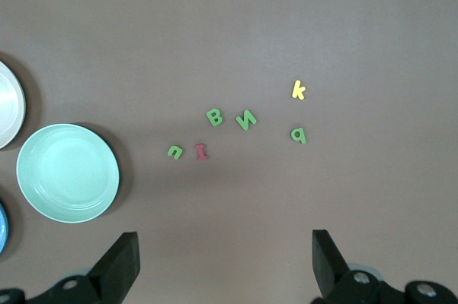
Q1. Whether the small green letter seen at (297, 134) is to the gripper's right. (yes/no)
A1. Yes

Q2. The green n-shaped letter seen at (242, 121): nearer than 18 centimeters to the end effector's fingertips? (yes/no)
A2. No

Q3. From the fingertips, how far forward (along the gripper axis) is the small green letter seen at (297, 134)? In cm, please.
A3. 41.1

